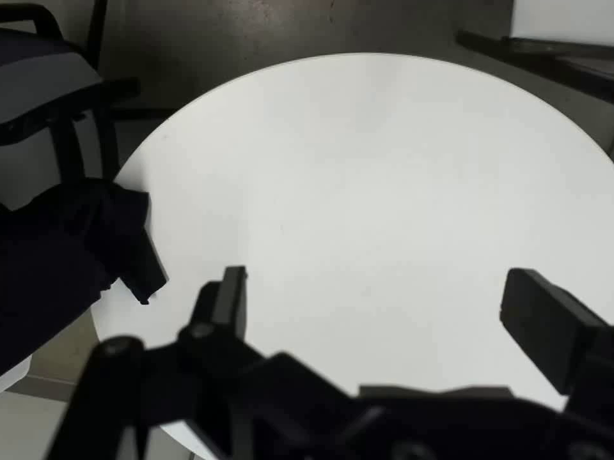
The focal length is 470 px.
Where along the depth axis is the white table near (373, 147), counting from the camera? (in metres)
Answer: approximately 0.618 metres
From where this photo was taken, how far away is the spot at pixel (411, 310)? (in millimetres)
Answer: approximately 724 millimetres
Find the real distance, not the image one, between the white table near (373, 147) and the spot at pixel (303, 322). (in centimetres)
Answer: approximately 30.7 centimetres
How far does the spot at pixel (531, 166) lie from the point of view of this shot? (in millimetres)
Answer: approximately 605 millimetres
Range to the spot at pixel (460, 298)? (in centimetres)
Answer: approximately 70.4 centimetres
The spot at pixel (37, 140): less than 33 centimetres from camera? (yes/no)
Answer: no
